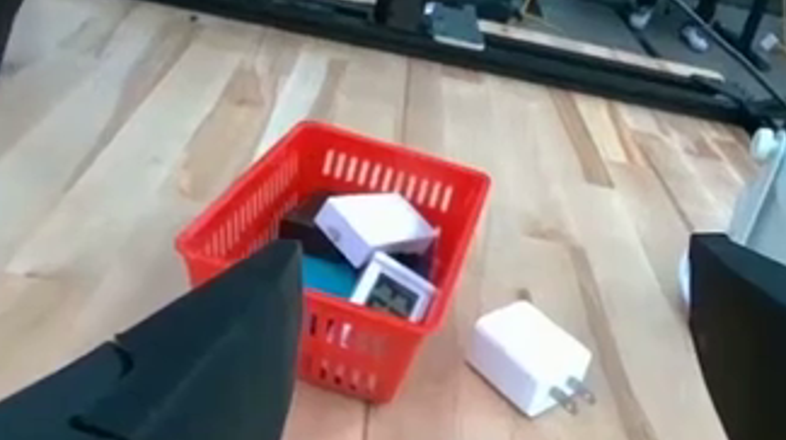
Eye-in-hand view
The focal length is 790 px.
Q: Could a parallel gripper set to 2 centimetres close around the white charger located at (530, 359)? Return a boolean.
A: False
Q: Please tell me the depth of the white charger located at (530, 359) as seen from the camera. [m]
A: The range from the camera to the white charger located at (530, 359) is 0.354 metres.
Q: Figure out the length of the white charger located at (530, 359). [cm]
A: Taking its longest dimension, the white charger located at (530, 359) measures about 5.9 centimetres.
